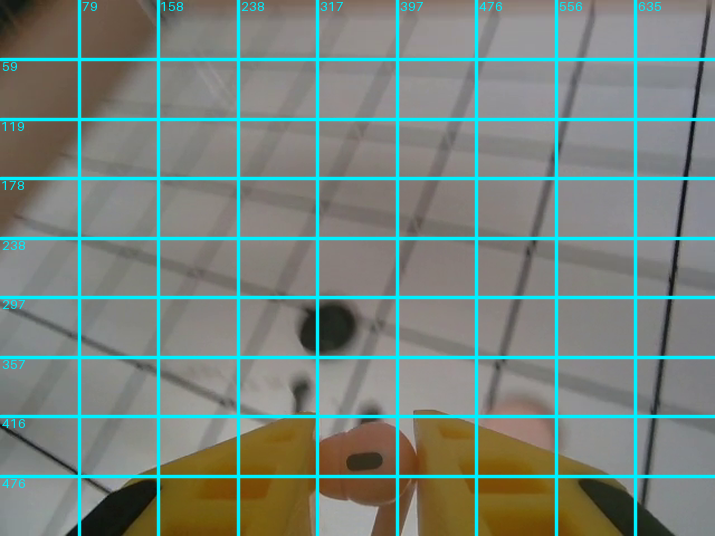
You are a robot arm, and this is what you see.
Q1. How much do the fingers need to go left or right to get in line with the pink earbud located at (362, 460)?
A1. left: 0.1 centimeters

